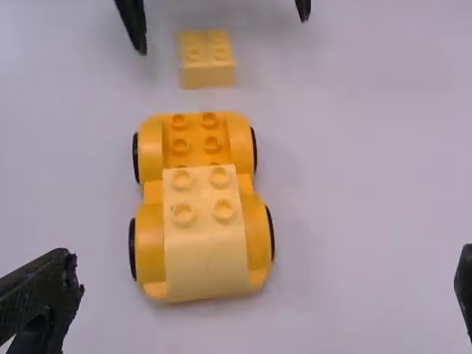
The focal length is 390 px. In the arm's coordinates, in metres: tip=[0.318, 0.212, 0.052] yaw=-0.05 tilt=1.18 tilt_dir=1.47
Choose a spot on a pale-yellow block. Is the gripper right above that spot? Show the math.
Pale-yellow block: pixel (204, 228)
Where the gripper would land: (238, 351)
Error right in the image: about -0.019 m
Error up in the image: about 0.035 m
Image right, in the arm's axes = (cos(yaw), sin(yaw)) = (cos(-0.05), sin(-0.05)) = (0.999, -0.050)
Image up, in the arm's axes = (-sin(yaw), cos(yaw)) = (0.050, 0.999)
Move = error right * image right + error up * image up = -0.019 * (0.999, -0.050) + 0.035 * (0.050, 0.999) = (-0.017, 0.036) m
Goal = tip + move = (0.318, 0.212) + (-0.017, 0.036) = (0.301, 0.248) m
Distance to move = sqrt((-0.017)^2 + 0.036^2) = 0.040 m
Lined up (within 0.02 m)? 0.040 >= 0.02, so no
